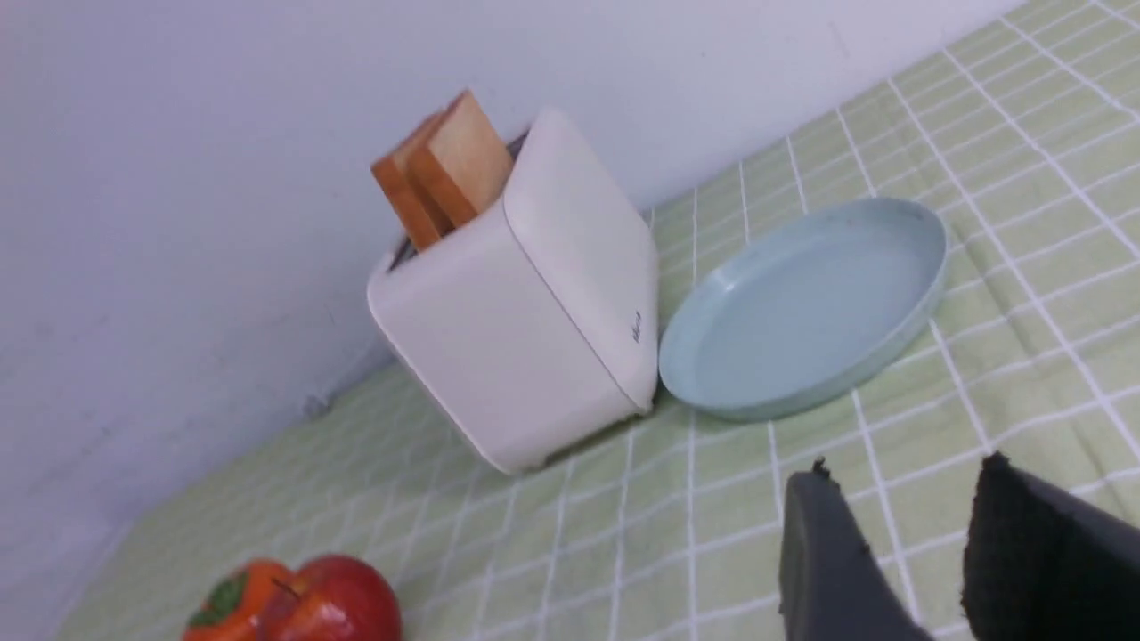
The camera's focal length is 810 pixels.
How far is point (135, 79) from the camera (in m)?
0.794
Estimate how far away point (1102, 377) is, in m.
0.341
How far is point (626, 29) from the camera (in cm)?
73.7
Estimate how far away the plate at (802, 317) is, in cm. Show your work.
Physical size: about 18.4 cm
Edge pixels: (665, 383), (947, 242)
Size in the image = sqrt((947 - 665)^2 + (383 - 242)^2) = 315 px
Depth = focal length * physical size / size in the image = 810 * 18.4 / 315 = 47.3 cm
